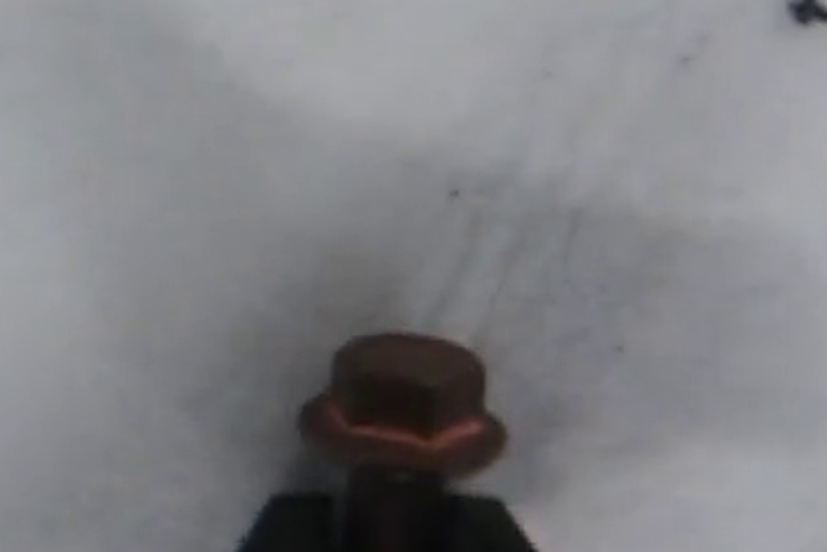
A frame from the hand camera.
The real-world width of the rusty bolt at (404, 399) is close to 1.6 cm.
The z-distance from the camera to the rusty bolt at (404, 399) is 10.9 cm.
